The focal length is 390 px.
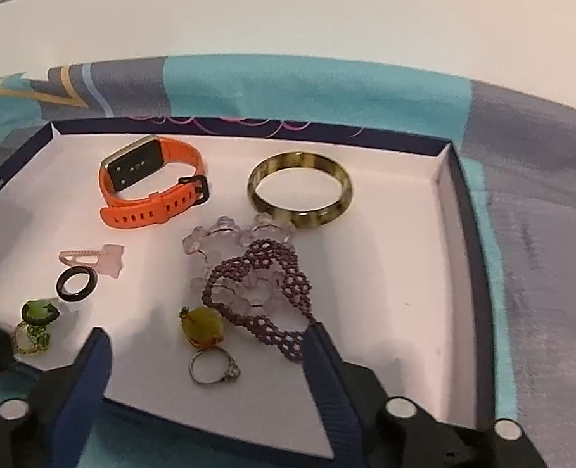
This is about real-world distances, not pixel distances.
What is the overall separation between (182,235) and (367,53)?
0.203 m

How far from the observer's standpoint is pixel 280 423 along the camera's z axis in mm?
137

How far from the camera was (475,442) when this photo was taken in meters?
0.074

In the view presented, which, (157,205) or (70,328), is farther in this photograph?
(157,205)

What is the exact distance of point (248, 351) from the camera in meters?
0.159

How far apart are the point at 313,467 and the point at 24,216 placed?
0.763ft

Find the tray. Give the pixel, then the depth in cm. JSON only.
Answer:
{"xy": [466, 244], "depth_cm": 17.8}

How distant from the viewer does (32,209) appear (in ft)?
0.730

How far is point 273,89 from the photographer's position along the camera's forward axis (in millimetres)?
296

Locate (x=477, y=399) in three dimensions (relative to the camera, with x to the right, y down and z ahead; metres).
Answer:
(0.073, 0.059, 0.123)

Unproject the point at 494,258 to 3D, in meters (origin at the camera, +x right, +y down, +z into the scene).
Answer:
(0.116, 0.013, 0.194)

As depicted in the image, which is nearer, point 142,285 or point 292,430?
point 292,430

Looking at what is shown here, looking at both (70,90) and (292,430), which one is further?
(70,90)

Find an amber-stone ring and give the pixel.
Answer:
[203, 327]

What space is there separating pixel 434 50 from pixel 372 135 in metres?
0.111

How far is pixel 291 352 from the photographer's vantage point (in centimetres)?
15.6

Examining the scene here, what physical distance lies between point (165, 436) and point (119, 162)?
167 mm

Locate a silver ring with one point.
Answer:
(212,367)

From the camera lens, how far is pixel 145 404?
13.9 centimetres

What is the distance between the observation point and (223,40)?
29.5cm
